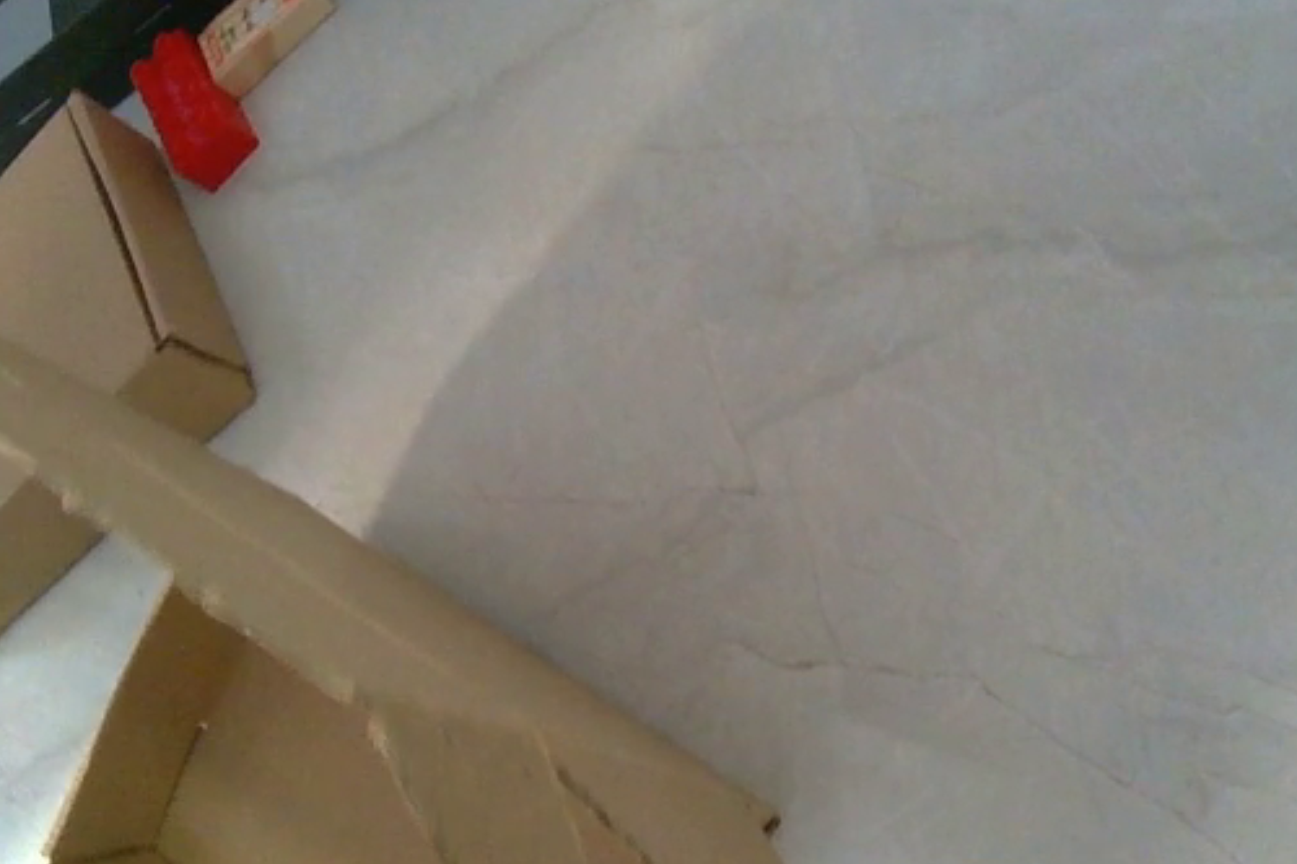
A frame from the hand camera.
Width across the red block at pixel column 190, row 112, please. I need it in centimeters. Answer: ~3.3 cm
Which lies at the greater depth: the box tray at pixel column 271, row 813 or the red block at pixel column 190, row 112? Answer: the red block
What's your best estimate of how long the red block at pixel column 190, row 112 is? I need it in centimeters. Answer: ~6.4 cm
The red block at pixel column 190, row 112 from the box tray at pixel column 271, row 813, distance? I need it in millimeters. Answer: ~286 mm
